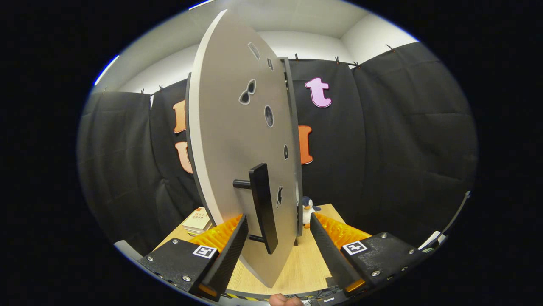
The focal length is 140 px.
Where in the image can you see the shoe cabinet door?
[237, 140]

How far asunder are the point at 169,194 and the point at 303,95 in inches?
55.42

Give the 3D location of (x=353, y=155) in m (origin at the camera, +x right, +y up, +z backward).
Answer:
(0.568, 0.024, -0.907)

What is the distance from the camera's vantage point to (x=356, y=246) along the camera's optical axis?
64 millimetres

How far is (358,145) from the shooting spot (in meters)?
0.895

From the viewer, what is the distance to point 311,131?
0.897m

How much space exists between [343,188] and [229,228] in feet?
3.337

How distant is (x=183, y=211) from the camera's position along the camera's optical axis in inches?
38.17

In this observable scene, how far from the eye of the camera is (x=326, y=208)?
87.4 cm

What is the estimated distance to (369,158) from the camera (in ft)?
2.947

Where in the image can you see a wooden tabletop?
(297, 263)

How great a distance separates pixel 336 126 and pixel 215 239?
985 millimetres

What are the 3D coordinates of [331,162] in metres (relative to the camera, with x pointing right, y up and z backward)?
(0.393, -0.035, -0.923)

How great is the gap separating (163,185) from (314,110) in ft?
4.580

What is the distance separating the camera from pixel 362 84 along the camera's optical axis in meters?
0.811

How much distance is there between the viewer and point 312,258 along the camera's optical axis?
44.8 cm
